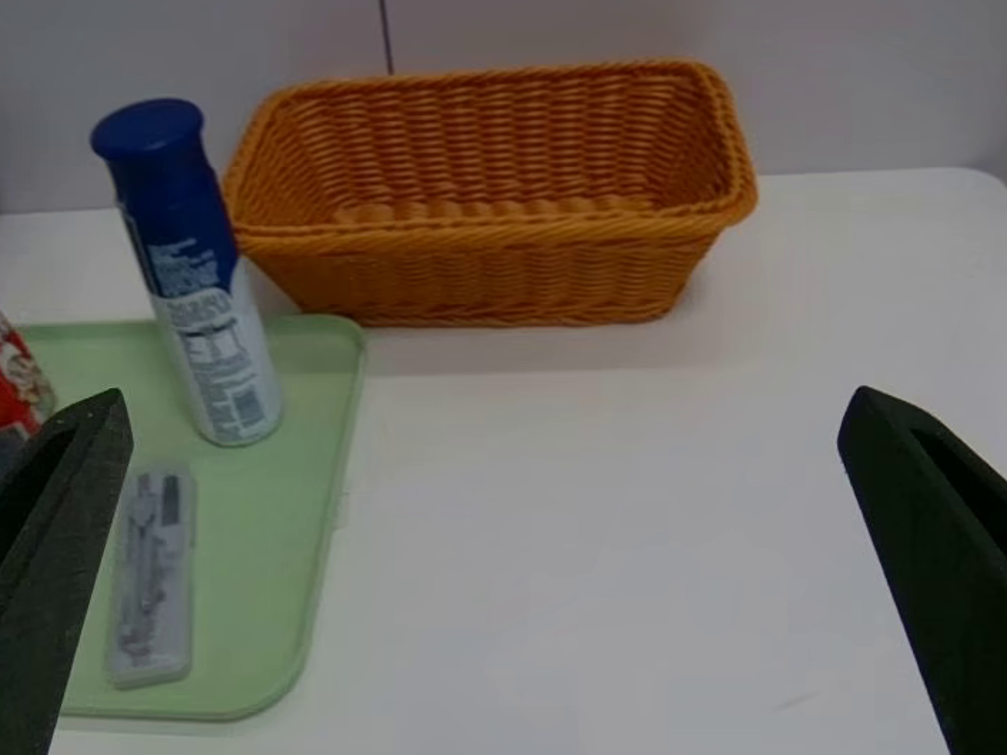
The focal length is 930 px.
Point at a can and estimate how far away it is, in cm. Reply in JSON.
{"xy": [144, 140], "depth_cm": 37.8}
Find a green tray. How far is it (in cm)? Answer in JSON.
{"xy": [264, 483], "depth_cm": 47.9}
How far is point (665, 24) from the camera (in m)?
0.58
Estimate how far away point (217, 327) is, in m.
0.44
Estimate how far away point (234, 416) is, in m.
0.48
